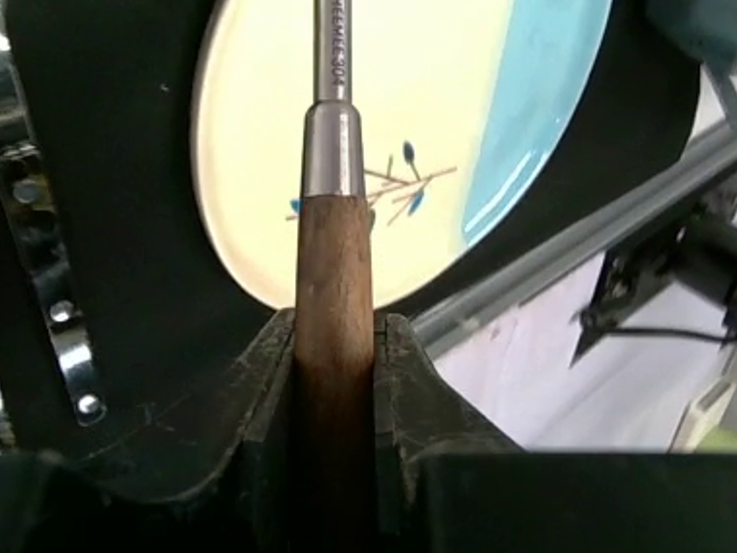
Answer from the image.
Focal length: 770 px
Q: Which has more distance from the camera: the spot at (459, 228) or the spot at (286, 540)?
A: That would be the spot at (459, 228).
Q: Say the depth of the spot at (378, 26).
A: I'd estimate 0.260m.
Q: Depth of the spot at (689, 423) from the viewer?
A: Looks like 1.017m.
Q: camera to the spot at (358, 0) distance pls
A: Close to 0.248m.
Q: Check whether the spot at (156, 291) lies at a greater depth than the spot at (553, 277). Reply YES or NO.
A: NO
